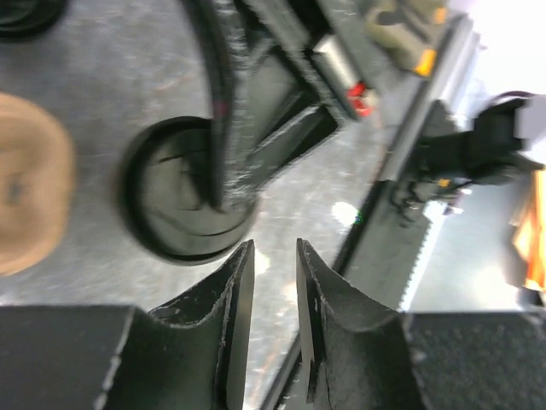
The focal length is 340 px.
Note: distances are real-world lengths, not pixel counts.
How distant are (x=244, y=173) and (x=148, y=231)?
0.192ft

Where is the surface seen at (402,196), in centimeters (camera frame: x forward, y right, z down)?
(45.1, 16.8, -1.3)

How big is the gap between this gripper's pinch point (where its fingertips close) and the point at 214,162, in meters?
0.06

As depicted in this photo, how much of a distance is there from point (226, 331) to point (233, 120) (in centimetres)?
9.9

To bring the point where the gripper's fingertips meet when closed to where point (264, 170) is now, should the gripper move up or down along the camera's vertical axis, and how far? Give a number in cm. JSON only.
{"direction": "up", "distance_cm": 3.7}

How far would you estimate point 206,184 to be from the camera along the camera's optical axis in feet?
0.62

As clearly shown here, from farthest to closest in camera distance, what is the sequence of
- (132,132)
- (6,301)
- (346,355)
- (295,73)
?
(132,132), (6,301), (295,73), (346,355)

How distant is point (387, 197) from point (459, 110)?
25.0 cm

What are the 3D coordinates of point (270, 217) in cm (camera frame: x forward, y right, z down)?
(34.2, -0.8, 1.1)

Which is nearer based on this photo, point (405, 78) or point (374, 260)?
point (374, 260)

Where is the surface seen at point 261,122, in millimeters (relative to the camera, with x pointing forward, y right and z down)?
(157, -8, -39)

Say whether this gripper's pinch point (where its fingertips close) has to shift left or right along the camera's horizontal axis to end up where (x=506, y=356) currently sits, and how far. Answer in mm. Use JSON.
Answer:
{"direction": "right", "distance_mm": 23}

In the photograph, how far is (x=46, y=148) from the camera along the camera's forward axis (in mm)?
206

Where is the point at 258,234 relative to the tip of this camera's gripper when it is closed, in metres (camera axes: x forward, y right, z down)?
(0.185, -0.017, 0.010)

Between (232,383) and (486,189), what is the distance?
25.77 inches

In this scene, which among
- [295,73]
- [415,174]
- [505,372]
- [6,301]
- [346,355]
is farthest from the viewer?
[415,174]

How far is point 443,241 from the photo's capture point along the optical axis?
1.700 feet

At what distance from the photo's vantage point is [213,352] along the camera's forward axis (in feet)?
0.21

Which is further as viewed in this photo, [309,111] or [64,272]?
[64,272]

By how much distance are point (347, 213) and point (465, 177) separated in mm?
167

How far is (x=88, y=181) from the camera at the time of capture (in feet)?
0.82

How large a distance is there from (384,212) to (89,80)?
355 mm

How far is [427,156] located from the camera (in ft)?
1.53

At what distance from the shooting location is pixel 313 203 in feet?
1.23

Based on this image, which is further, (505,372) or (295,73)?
(295,73)

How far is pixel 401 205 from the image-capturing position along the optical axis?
449mm

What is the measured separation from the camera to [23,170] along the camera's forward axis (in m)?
0.23
